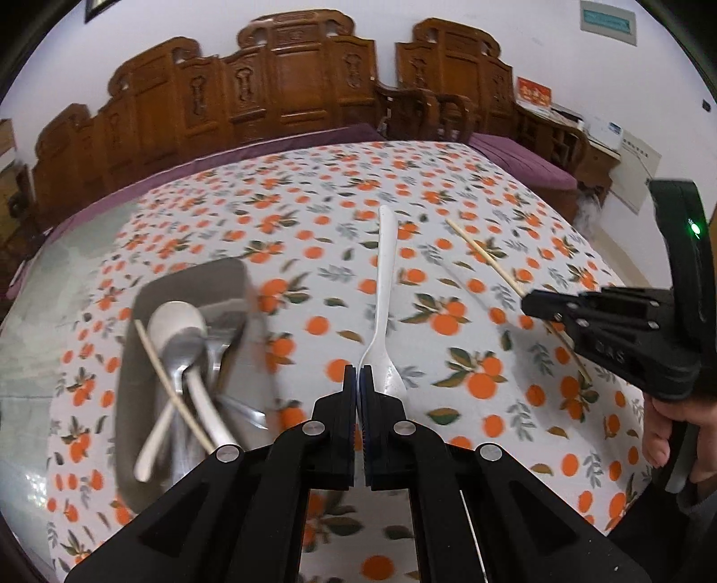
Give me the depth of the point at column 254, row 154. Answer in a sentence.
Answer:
Measured from the camera, the point at column 254, row 154 is 88cm away.
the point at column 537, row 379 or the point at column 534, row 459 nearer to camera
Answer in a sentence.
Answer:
Of the two, the point at column 537, row 379 and the point at column 534, row 459, the one nearest the camera is the point at column 534, row 459.
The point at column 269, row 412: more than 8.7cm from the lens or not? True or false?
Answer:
True
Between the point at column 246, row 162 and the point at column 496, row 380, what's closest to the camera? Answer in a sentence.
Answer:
In the comparison between the point at column 246, row 162 and the point at column 496, row 380, the closer to the camera is the point at column 496, row 380.
